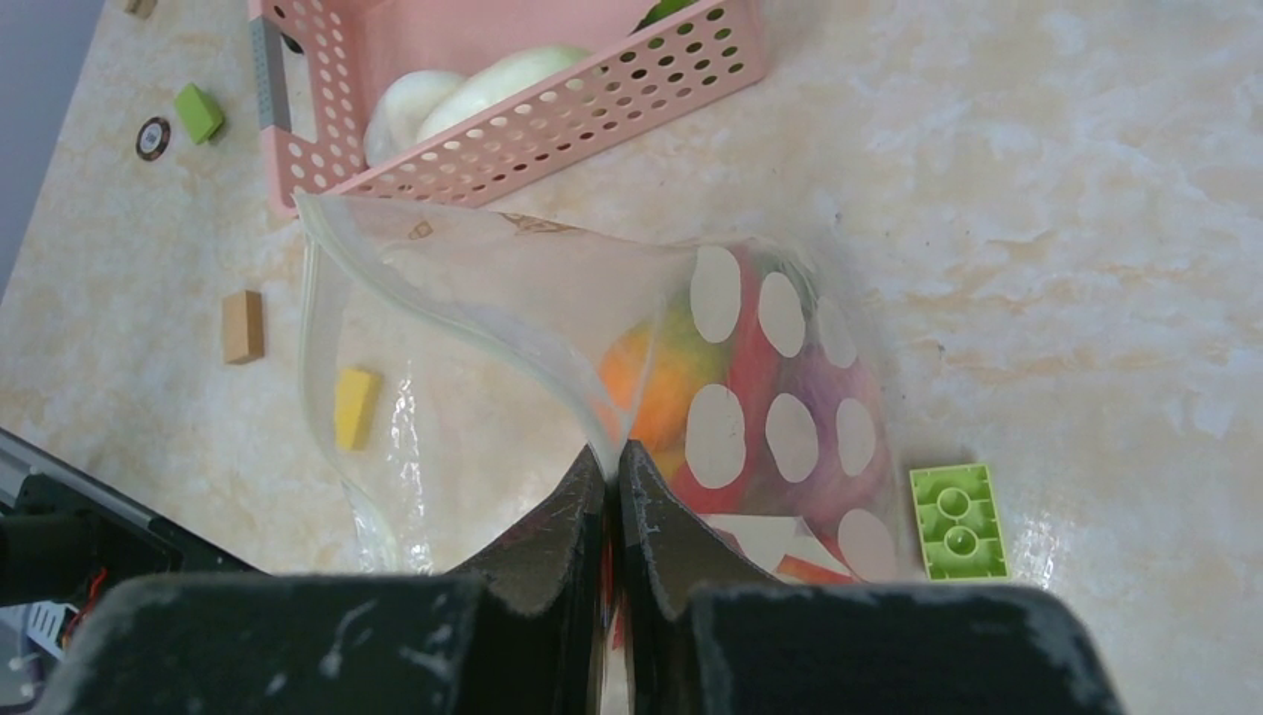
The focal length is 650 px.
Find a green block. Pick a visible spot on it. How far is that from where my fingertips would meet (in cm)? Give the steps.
Where the fingertips would meet: at (614, 451), depth ≈ 14.9 cm
Green block: at (958, 525), depth ≈ 27.5 cm
Forward = object depth - fingertip depth = 27.5 - 14.9 = 12.6 cm
Right of the fingertips ≈ 14.4 cm
Down from the fingertips ≈ 5.0 cm
Straight-line distance = √(forward² + right² + down²) = √(12.6² + 14.4² + 5.0²) = 19.8 cm
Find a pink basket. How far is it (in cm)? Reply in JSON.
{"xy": [656, 73], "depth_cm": 32.5}
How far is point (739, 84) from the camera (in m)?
0.353
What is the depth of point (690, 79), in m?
0.337
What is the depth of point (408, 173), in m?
0.349
